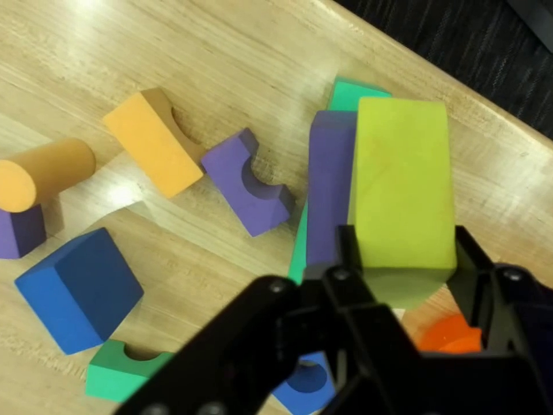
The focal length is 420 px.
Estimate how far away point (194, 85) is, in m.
0.339
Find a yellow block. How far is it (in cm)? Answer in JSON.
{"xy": [405, 178], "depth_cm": 16.3}
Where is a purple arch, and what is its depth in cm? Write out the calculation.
Position in the image: (245, 184)
Endpoints: (222, 142), (276, 226)
Size in the image = √((276 − 222)² + (226 − 142)²) = 100 px
True size ≈ 7.7 cm
Distance from the camera = focal length × true size / size in the image = 420 × 7.7 / 100 = 32.3 cm
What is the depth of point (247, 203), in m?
0.331
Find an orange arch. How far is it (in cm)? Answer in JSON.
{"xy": [156, 144], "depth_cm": 31.7}
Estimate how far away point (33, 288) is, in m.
0.319
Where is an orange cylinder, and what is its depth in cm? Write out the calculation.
Position in the image: (49, 169)
Endpoints: (31, 149), (47, 201)
Size in the image = √((47 − 31)² + (201 − 149)²) = 54 px
True size ≈ 3.9 cm
Distance from the camera = focal length × true size / size in the image = 420 × 3.9 / 54 = 30.3 cm
